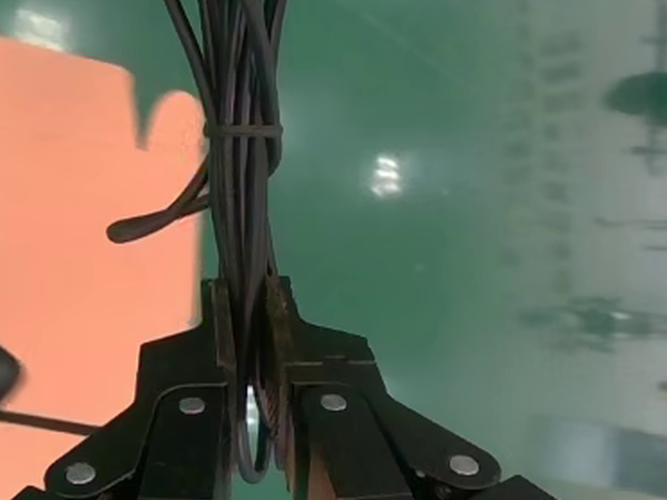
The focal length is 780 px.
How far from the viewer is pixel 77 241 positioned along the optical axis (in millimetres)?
468

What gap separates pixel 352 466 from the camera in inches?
3.93

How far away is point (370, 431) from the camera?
0.11m

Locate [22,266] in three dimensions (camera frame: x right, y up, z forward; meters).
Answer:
(-0.183, -0.009, 0.438)

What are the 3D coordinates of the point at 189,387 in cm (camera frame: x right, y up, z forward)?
(-2.3, -2.2, 12.0)

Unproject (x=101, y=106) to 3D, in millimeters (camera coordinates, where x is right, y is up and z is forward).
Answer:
(-145, 90, 477)

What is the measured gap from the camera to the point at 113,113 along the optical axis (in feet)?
1.59

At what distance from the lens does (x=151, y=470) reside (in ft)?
0.32

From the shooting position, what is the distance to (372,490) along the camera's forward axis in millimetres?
95

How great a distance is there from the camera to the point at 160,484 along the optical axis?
9.4cm

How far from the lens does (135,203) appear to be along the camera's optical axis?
49.9 centimetres

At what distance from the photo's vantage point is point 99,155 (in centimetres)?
47.7
